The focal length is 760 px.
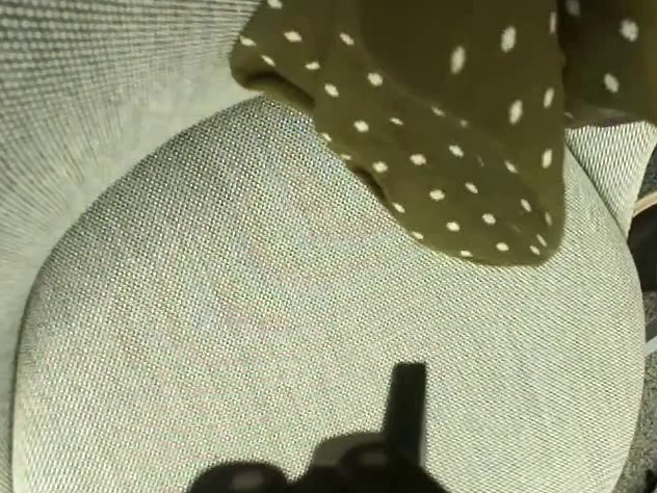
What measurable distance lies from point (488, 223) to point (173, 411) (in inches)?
11.21

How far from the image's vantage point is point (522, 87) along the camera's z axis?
0.162m

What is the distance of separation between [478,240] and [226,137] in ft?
0.773

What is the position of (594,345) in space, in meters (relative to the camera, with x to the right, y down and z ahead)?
(0.197, 0.074, 0.544)

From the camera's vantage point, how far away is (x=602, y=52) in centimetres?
16.1

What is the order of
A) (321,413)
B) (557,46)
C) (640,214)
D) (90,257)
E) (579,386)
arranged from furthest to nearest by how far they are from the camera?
(640,214), (579,386), (321,413), (90,257), (557,46)

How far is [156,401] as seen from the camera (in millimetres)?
449

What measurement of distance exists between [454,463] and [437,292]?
12.5 centimetres

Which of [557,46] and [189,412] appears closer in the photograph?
[557,46]

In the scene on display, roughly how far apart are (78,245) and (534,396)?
31.5 cm

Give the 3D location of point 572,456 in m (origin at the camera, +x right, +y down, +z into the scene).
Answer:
(0.186, 0.161, 0.557)

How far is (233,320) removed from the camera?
453 mm

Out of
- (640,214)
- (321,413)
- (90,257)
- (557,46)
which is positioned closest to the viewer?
(557,46)

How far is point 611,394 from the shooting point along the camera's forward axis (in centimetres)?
56.0

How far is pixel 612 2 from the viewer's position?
15.1 cm

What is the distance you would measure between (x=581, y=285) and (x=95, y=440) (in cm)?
33.2

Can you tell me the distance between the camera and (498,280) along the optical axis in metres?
0.505

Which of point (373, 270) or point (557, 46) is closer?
point (557, 46)

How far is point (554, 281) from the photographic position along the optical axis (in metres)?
0.521

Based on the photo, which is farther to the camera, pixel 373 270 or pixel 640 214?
pixel 640 214

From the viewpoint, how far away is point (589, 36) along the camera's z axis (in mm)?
161

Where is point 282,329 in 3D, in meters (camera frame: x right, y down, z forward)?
(-0.026, 0.049, 0.462)
